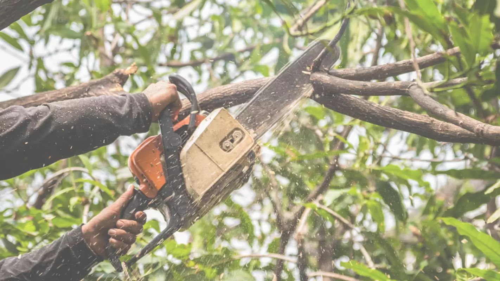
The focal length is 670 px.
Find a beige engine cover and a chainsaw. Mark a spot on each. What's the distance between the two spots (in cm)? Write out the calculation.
Beige engine cover: pixel (216, 158), depth: about 164.8 cm
Chainsaw: pixel (210, 149), depth: about 164.5 cm
Difference across the image: about 2.7 cm
Depth difference = 164.8 - 164.5 = 0.3 cm
Straight-line distance = sqrt(difference across the image^2 + depth difference^2) = sqrt(2.7^2 + 0.3^2) = 2.7 cm
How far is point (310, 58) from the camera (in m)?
1.790
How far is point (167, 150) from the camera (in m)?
1.633
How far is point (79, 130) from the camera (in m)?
1.515
